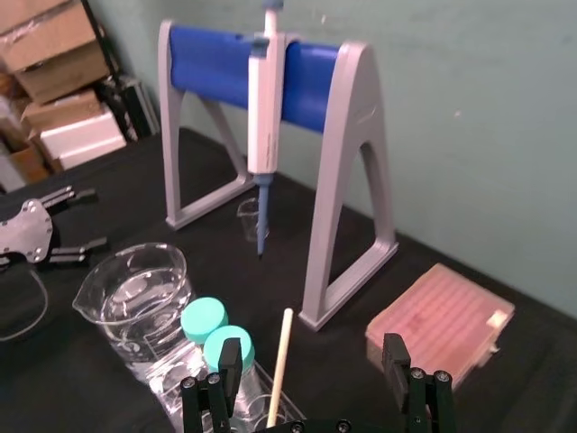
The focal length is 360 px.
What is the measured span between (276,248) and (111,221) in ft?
0.98

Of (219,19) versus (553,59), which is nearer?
(553,59)

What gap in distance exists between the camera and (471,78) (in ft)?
1.93

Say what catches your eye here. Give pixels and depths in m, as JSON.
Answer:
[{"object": "thermometer", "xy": [280, 365], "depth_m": 0.224}]

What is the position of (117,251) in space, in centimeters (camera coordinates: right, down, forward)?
(-26.3, 4.4, 53.3)

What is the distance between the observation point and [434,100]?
656 mm

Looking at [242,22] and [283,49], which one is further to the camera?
[242,22]

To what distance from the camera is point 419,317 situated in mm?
331

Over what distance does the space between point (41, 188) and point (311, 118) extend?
0.65 m

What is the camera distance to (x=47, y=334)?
42.2 centimetres

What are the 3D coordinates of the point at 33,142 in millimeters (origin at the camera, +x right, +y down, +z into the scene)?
(-1156, -360, 1575)

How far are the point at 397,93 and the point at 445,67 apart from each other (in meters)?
0.11

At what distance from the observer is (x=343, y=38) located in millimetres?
734

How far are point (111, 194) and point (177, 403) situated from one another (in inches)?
18.68

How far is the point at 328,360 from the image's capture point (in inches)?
14.31

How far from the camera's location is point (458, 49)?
1.908 feet

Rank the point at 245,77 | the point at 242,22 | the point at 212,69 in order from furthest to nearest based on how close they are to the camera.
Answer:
the point at 242,22 → the point at 212,69 → the point at 245,77

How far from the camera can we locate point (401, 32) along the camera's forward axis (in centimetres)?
63.7
